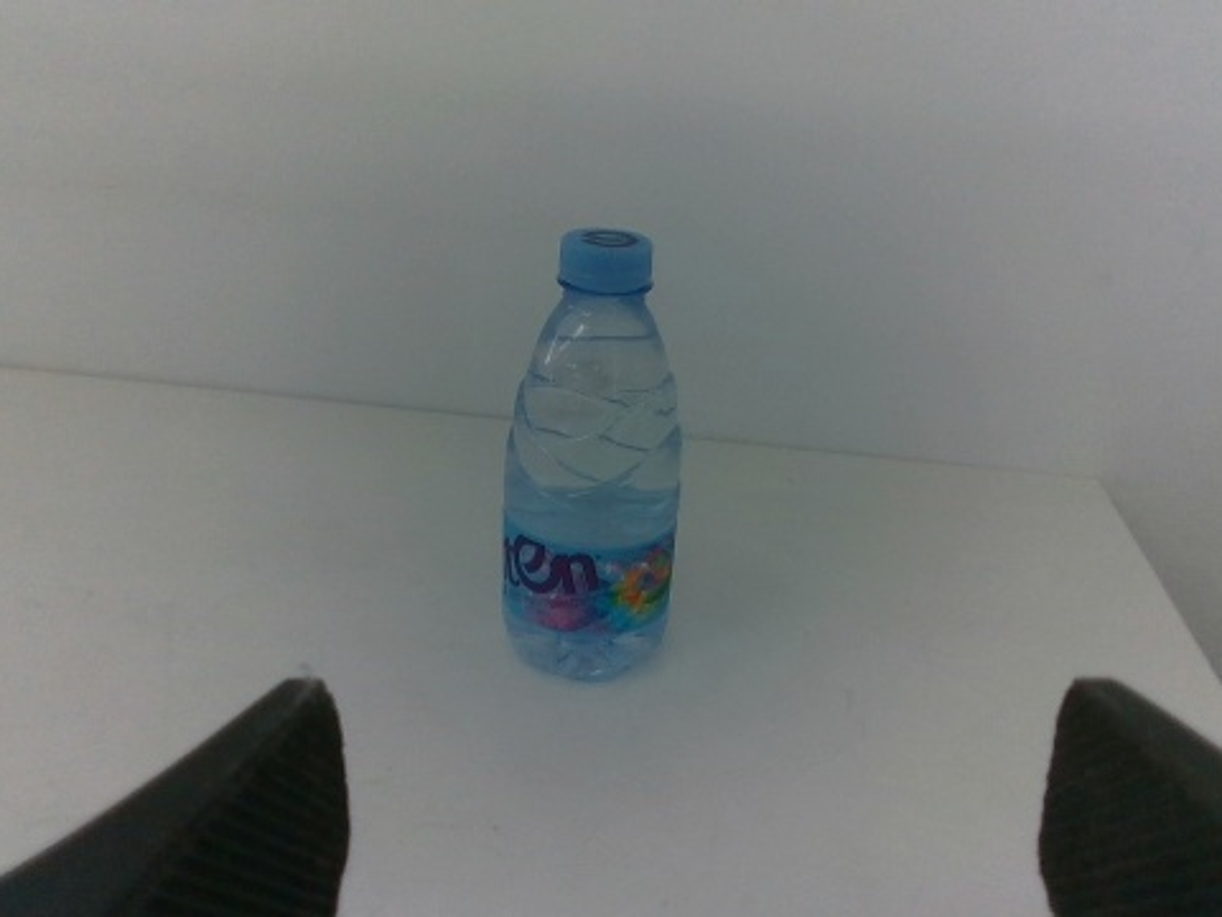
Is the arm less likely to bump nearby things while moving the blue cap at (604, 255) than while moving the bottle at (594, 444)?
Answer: Yes
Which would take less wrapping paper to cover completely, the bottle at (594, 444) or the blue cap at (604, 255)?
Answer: The blue cap
